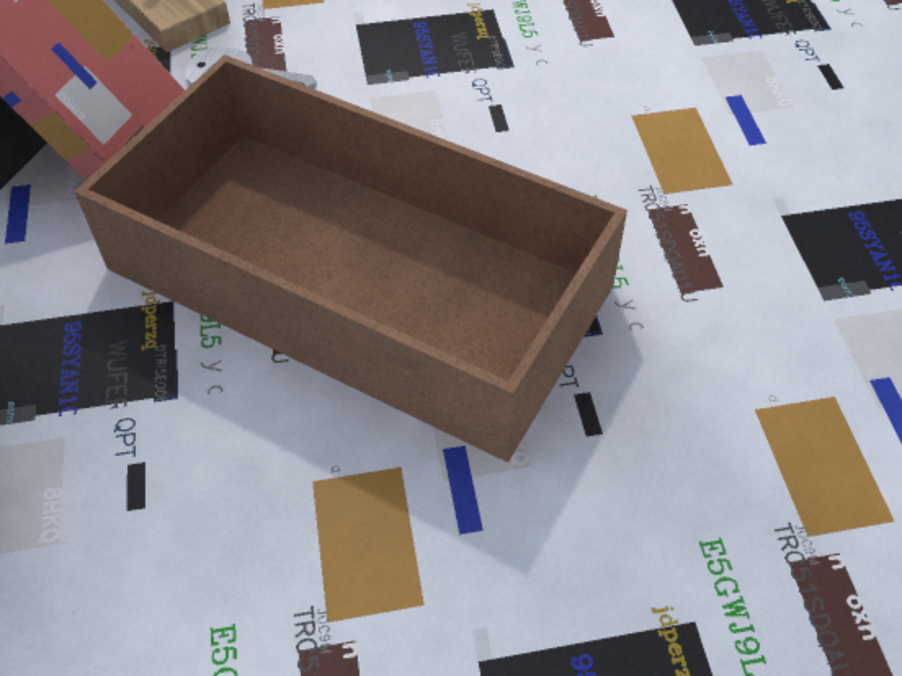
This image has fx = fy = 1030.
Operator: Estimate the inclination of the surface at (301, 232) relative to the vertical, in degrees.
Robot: 90 deg.
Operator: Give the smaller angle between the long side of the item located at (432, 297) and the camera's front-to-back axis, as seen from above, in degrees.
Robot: 60 deg.
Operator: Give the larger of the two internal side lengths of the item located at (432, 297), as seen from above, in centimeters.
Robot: 16.5 cm.
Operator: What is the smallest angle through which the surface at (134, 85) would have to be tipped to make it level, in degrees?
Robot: 51 deg.
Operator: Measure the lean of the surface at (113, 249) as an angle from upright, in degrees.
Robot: 0 deg.
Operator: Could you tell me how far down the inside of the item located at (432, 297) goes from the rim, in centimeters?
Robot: 3.9 cm.
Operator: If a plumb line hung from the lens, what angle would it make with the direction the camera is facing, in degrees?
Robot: 36 deg.
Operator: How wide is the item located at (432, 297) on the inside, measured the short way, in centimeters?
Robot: 7.9 cm.
